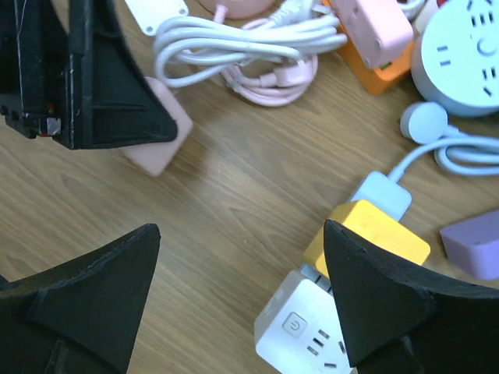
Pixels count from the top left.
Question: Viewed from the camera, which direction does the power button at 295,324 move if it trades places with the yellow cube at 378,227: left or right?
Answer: right

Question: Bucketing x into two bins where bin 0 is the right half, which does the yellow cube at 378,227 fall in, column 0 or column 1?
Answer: column 0

